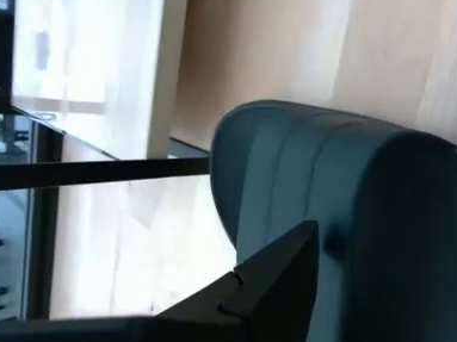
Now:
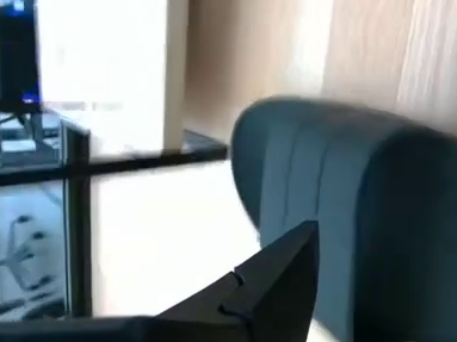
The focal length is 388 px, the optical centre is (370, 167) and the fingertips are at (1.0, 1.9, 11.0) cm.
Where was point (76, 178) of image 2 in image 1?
[44, 186]
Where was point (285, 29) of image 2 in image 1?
[294, 29]
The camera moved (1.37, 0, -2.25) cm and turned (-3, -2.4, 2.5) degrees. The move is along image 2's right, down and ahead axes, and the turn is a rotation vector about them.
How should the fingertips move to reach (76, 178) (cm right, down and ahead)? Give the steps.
In image 1: (44, 186)
Lens distortion: small
With the camera's turn undone = (44, 186) rotated by (3, 2.4, -2.5) degrees = (72, 179)
Disparity in x = 72 − 76 = -4 px, too small to triangulate
Depth ≈ 19.6 cm
Right of the camera ≈ -15.1 cm
Down from the camera ≈ 0.6 cm
From the fingertips = (right, down, depth) − fingertips = (-15.1, 0.6, 19.6) − (1.0, 1.9, 11.0) = (-16.1, -1.3, 8.6) cm
Between the fingers? no
